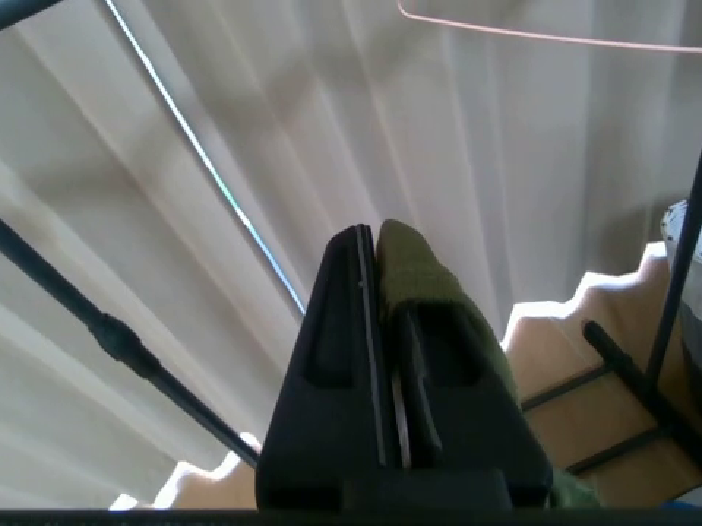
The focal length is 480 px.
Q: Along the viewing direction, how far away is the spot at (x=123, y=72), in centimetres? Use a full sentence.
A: Relative to the camera, the spot at (x=123, y=72) sits at a depth of 56.9 centimetres.
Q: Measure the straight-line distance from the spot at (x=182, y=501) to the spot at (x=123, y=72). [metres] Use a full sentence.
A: The distance of the spot at (x=182, y=501) from the spot at (x=123, y=72) is about 1.092 metres.
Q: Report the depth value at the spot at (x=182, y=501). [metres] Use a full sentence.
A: The z-distance from the camera to the spot at (x=182, y=501) is 1.230 metres.
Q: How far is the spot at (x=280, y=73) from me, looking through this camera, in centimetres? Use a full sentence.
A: In this image, the depth of the spot at (x=280, y=73) is roughly 64.4 centimetres.
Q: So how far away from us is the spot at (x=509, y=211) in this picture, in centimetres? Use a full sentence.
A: The range from the camera to the spot at (x=509, y=211) is 96.8 centimetres.
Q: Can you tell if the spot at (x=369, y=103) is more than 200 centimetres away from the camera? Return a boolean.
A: False
